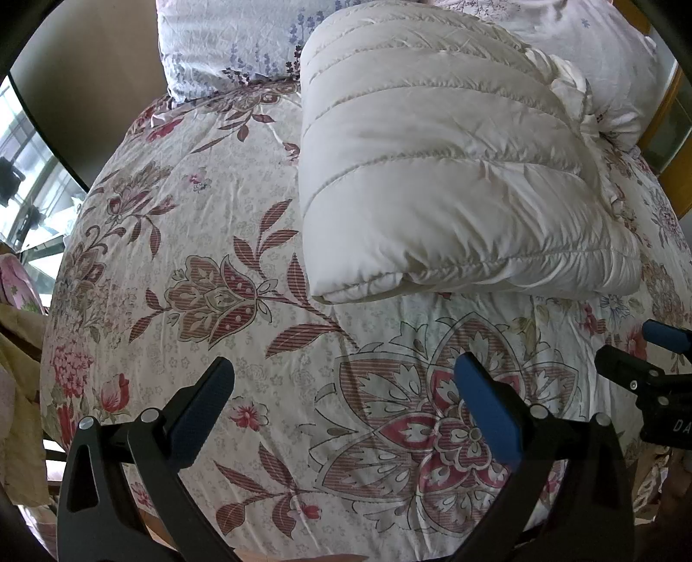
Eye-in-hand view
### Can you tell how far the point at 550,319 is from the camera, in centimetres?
I'd say 16.3 cm.

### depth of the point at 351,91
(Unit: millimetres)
About 118 mm from the camera.

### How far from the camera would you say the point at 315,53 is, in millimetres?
Looks like 150 mm.

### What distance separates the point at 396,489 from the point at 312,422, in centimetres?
Straight line: 7.0 cm.

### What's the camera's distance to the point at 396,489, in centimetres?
Maybe 12.8 cm.

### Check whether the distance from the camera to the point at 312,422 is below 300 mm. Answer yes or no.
Yes.

